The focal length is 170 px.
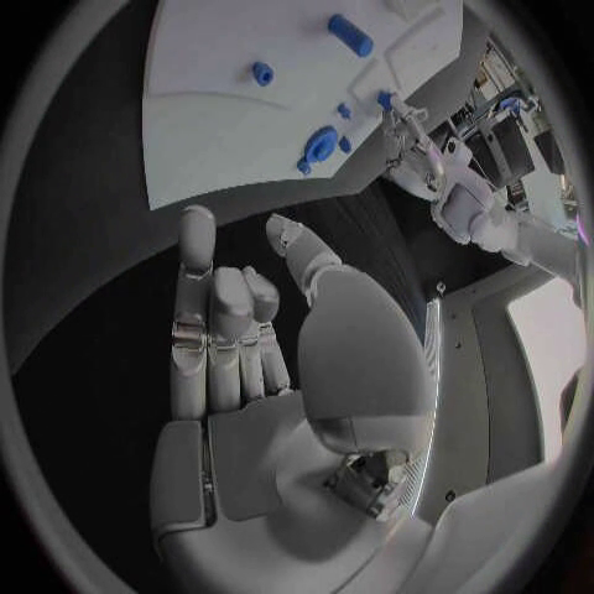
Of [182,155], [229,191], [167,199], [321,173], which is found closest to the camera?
[182,155]

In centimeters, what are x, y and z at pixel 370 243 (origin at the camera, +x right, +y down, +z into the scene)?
(80.8, -44.2, 157.9)

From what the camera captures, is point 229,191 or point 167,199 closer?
point 167,199

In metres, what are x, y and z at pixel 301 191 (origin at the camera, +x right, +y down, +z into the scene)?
(0.022, -0.207, 0.377)

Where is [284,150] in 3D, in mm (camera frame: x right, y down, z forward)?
(-12, -166, 202)

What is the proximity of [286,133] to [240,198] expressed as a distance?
120mm

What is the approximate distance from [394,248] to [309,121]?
2.217m

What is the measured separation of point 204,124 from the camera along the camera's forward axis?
0.104 meters

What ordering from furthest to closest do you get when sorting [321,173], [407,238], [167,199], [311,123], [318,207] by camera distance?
[407,238] > [318,207] > [321,173] > [311,123] > [167,199]

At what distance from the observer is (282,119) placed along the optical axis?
0.150 meters

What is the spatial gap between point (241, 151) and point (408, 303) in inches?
96.00

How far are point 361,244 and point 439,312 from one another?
1.878 meters

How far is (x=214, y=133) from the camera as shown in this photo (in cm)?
11.8

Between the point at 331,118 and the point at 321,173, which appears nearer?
the point at 331,118

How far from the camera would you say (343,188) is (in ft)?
1.797

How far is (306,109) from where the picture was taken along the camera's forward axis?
15.1cm

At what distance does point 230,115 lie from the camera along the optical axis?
0.113 metres

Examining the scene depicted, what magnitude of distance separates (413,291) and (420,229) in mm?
782

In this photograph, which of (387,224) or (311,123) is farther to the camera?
(387,224)

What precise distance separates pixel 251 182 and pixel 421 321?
289.3cm

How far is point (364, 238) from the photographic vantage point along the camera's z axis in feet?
4.990

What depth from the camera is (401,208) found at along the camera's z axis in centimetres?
209.4

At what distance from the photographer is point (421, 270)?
225.8 centimetres
